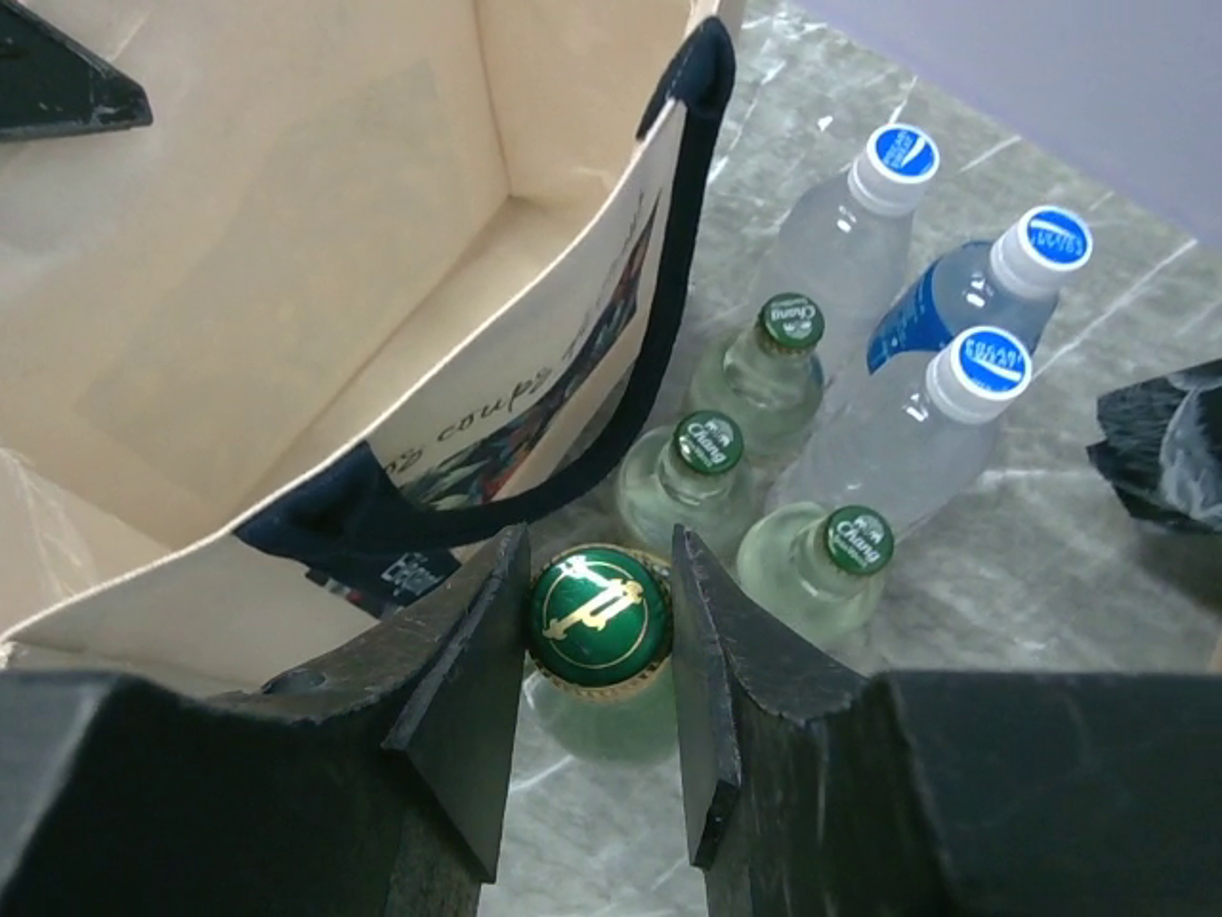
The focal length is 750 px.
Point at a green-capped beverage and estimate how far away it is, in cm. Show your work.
Location: (600, 629)
Edge pixels: (532, 658), (669, 651)
Span in the image = √((669 − 532)² + (658 − 651)²) = 137 px
Real span ≈ 2.5 cm
Depth = focal length × real span ÷ span in the image = 750 × 2.5 ÷ 137 = 13.7 cm
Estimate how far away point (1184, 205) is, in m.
0.541
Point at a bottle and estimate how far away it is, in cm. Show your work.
Location: (913, 440)
Edge pixels: (863, 390), (961, 489)
Span in the image = √((961 − 863)² + (489 − 390)²) = 139 px
Real span ≈ 5.8 cm
Depth = focal length × real span ÷ span in the image = 750 × 5.8 ÷ 139 = 31.3 cm
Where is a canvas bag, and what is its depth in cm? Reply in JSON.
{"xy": [291, 342], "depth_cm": 40.8}
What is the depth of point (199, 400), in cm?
35.7
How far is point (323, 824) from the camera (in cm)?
5.7
